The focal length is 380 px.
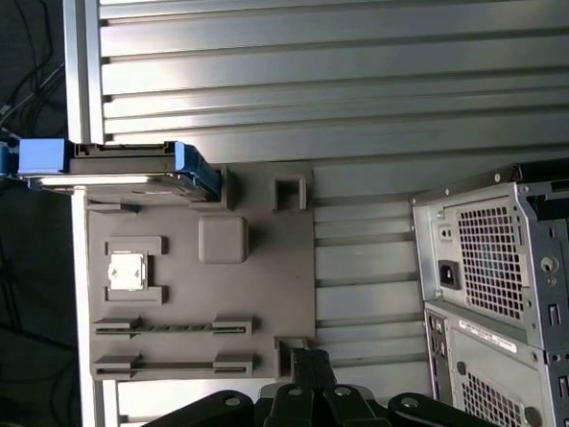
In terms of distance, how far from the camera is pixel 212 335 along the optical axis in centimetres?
36.1

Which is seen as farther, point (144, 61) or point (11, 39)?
point (11, 39)

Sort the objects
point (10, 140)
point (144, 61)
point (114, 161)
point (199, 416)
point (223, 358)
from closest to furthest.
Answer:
point (199, 416) → point (114, 161) → point (223, 358) → point (144, 61) → point (10, 140)

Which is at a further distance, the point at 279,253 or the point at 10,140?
the point at 10,140

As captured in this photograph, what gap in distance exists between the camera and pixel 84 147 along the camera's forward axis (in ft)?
0.73

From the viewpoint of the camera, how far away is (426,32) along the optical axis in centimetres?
39.0

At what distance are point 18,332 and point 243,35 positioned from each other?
1075 millimetres

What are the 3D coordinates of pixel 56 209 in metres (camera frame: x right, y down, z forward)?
(-0.727, -0.012, 1.189)

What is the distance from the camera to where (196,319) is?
362 mm

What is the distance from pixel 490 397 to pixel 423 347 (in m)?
0.11

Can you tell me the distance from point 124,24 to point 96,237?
0.717 ft

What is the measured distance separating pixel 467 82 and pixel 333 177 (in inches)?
6.63

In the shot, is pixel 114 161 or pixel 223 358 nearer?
pixel 114 161

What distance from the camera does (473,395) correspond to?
28.1 centimetres

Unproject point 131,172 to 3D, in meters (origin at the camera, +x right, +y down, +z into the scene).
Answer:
(-0.089, -0.024, 0.221)

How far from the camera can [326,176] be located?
0.38m

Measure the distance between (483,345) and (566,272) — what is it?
8.6cm

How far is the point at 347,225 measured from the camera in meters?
0.38

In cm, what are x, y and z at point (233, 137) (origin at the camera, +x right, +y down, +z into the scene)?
(-5.1, -7.6, 38.0)

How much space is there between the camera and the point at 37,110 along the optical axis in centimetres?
120.9

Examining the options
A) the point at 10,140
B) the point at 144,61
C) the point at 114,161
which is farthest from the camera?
the point at 10,140

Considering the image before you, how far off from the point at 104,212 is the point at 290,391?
1.004ft

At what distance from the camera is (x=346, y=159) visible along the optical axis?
15.01 inches
